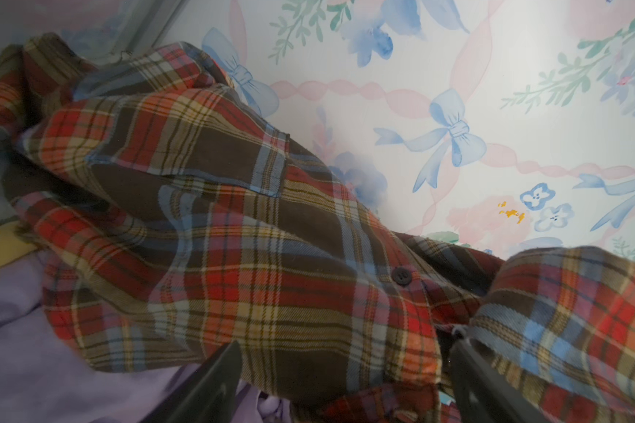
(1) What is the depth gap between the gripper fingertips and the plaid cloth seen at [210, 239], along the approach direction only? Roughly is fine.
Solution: about 6cm
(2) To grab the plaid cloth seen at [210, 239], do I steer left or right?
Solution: left
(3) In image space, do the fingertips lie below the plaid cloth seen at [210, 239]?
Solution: yes
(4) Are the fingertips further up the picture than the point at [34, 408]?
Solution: yes
